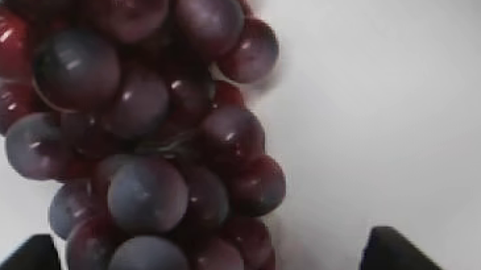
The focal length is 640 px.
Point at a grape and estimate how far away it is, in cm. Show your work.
Location: (77, 63)
Endpoints: (34, 69), (119, 69)
Size in the image = 119 - 34 = 85 px
Actual size ≈ 1.5 cm
Depth = focal length * actual size / size in the image = 640 * 1.5 / 85 = 11.3 cm
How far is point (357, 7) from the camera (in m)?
0.18
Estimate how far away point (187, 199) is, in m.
0.13
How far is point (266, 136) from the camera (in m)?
0.19
